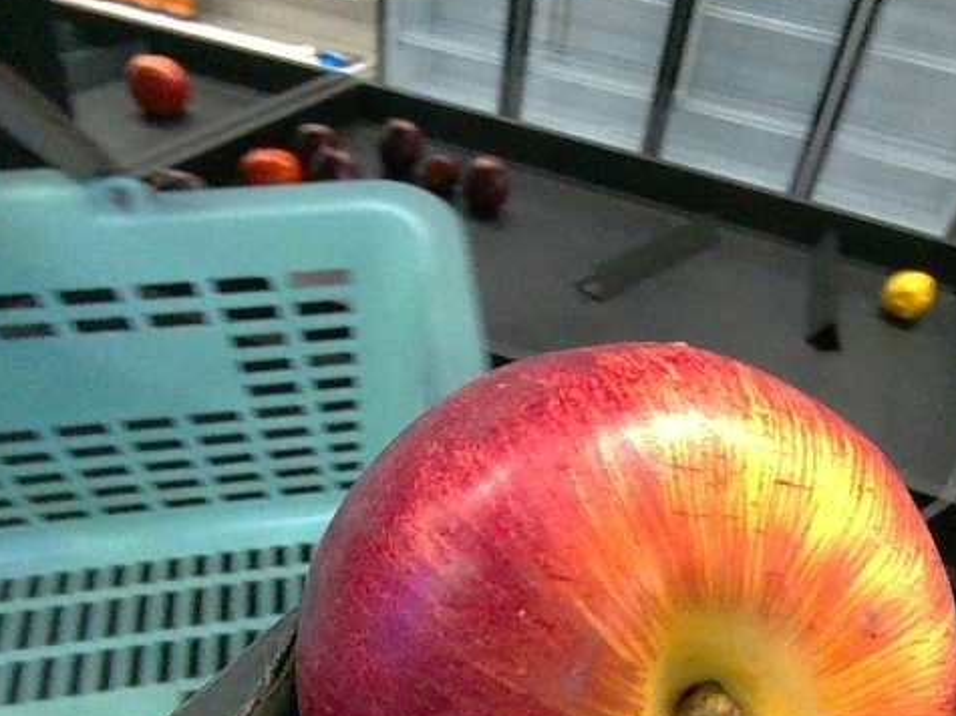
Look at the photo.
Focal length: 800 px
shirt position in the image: Shirt not visible
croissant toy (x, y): Croissant toy not visible
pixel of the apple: column 580, row 576
